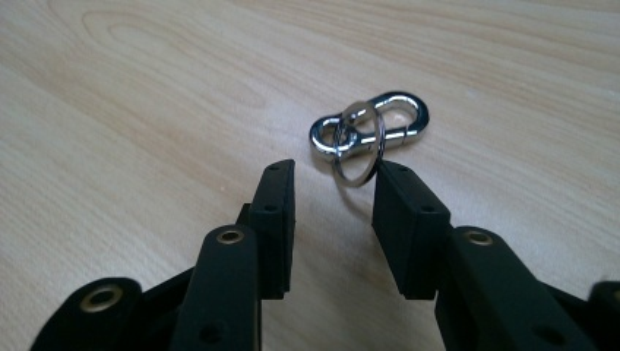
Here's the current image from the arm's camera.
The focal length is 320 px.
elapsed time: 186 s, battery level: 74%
How far is the key clip located at 370,135 from where the picture was taken?
Its depth is about 10.7 cm.
Say the depth of the surface at 572,46.
Its depth is about 13.9 cm.
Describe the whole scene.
A shiny silver metal clip with a ring attached lies on a light wood-grain surface. Two black gripper fingers reach in from the bottom of the view, with the metal item just beyond their tips.
How far off is the surface at 316,230 from whoever took this picture?
Somewhere near 11.3 cm.
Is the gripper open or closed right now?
The gripper is open, with a gap between its two fingers.
The surface at 402,65 — depth?
The surface at 402,65 sits about 14.2 cm away.
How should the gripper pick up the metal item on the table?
Pinch it gently between the fingertips.
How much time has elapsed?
186 s
